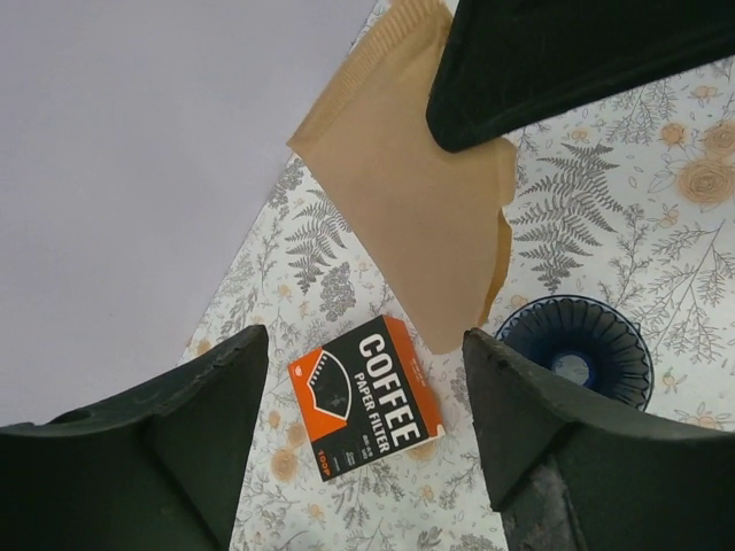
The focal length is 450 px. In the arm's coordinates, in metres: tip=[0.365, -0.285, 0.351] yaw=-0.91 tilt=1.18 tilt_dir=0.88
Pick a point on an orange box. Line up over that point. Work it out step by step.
Orange box: pixel (369, 406)
Where the gripper would land: (525, 379)
Offset right in the image ≈ -0.140 m
Offset up in the image ≈ -0.028 m
Image right, in the arm's axes = (cos(yaw), sin(yaw)) = (cos(-0.91), sin(-0.91)) = (0.614, -0.790)
Image up, in the arm's axes = (-sin(yaw), cos(yaw)) = (0.790, 0.614)
Move = offset right × image right + offset up × image up = -0.140 × (0.614, -0.790) + (-0.028) × (0.790, 0.614) = (-0.108, 0.093) m
Goal = tip + move = (0.365, -0.285) + (-0.108, 0.093) = (0.257, -0.192) m
Distance to move = √((-0.108)² + 0.093²) = 0.143 m
Lined up already (within 0.02 m)? 0.143 ≥ 0.02, so no
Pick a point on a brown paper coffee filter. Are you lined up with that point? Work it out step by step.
Brown paper coffee filter: pixel (419, 203)
Where the gripper would land: (525, 379)
Offset right in the image ≈ 0.024 m, after correcting for the viewing angle (in raw pixels, the point is left of the landing spot)
Offset up in the image ≈ 0.039 m
Image right, in the arm's axes = (cos(yaw), sin(yaw)) = (cos(-0.91), sin(-0.91)) = (0.614, -0.790)
Image up, in the arm's axes = (-sin(yaw), cos(yaw)) = (0.790, 0.614)
Move = offset right × image right + offset up × image up = 0.024 × (0.614, -0.790) + 0.039 × (0.790, 0.614) = (0.046, 0.005) m
Goal = tip + move = (0.365, -0.285) + (0.046, 0.005) = (0.411, -0.280) m
Distance to move = √(0.046² + 0.005²) = 0.046 m
Lined up (within 0.02 m)? 0.046 ≥ 0.02, so no
